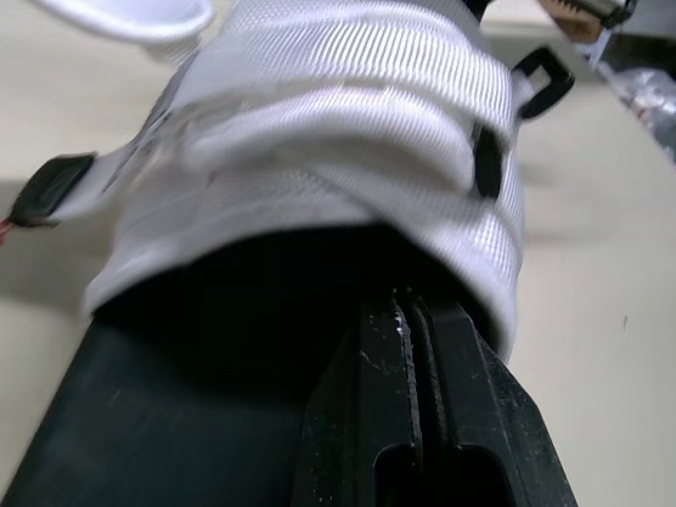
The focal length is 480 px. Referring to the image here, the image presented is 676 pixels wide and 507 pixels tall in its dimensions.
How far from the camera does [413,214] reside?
0.078 m

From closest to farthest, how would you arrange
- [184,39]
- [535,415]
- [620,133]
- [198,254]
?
[535,415]
[198,254]
[184,39]
[620,133]

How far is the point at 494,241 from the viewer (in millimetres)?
83

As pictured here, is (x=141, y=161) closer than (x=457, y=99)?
No

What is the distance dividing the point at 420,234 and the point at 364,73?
0.026 metres

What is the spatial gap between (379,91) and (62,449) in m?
0.093

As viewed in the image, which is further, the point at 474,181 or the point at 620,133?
the point at 620,133

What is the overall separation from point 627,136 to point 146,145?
0.744 feet

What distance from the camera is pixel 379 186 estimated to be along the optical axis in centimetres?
7.8

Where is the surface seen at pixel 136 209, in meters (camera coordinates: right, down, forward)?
(-0.042, -0.009, 0.101)

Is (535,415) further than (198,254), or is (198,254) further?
(198,254)

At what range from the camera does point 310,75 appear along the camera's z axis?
7.2 cm

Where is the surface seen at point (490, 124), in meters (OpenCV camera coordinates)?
(0.025, -0.021, 0.077)

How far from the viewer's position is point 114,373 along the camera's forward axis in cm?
9.8

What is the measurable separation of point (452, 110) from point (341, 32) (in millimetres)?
24

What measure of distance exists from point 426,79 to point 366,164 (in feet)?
0.052

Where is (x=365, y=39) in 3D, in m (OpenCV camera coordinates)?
(0.005, -0.035, 0.080)

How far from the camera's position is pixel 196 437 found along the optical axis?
0.090 m

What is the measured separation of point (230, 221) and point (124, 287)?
0.096 feet

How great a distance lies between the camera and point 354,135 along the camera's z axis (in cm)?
7.4

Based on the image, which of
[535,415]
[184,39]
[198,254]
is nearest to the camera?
[535,415]

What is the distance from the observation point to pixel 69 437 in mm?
98

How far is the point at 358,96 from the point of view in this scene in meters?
0.071
